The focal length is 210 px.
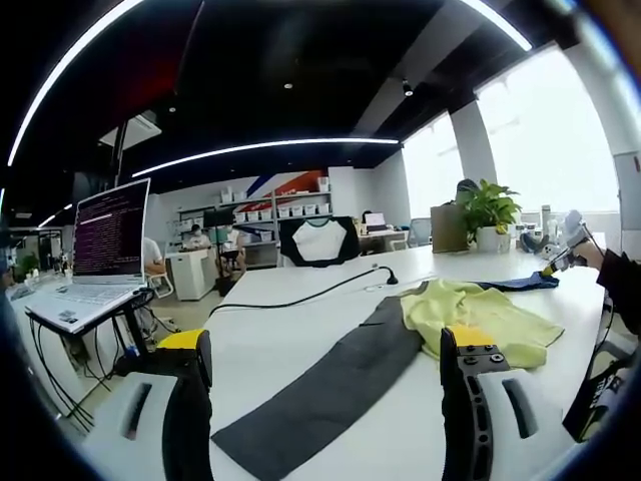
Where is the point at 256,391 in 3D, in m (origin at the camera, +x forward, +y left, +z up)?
(0.208, 0.092, -0.198)

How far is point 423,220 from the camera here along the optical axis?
263.5 cm

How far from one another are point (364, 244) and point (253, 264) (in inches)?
112.06

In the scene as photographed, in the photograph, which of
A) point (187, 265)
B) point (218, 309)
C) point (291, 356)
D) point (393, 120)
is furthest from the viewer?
point (393, 120)

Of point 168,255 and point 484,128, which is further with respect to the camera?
point 168,255

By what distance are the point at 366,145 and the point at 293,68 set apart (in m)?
3.010

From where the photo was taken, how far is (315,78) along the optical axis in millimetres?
2217

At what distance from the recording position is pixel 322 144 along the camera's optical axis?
4485 mm

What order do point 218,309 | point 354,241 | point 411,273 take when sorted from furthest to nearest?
point 354,241
point 411,273
point 218,309

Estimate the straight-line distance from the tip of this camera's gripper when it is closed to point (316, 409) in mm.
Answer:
151

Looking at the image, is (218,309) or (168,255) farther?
(168,255)

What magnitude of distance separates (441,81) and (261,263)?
5.159 metres

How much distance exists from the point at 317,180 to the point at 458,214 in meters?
4.743

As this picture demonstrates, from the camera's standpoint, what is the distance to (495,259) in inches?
27.20

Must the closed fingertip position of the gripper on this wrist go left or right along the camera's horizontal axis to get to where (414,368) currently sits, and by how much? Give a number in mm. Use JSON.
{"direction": "right", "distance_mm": 120}

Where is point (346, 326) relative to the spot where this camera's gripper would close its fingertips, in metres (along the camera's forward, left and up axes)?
(0.270, -0.039, -0.126)

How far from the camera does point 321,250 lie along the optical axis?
48.68 inches

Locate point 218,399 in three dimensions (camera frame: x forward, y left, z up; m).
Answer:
(0.181, 0.138, -0.205)

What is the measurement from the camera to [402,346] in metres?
0.275

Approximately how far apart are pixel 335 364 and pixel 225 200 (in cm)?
545.9

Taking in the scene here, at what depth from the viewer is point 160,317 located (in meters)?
2.065

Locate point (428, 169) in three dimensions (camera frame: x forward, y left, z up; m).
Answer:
(3.588, -1.936, 1.314)

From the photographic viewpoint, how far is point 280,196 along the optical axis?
5192mm

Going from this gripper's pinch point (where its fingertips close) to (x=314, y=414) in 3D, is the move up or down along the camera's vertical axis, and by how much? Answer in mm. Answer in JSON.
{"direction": "down", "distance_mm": 141}

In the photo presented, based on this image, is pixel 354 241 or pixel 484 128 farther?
pixel 484 128

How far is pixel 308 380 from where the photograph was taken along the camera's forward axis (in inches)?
9.18

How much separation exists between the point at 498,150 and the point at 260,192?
207.60 inches
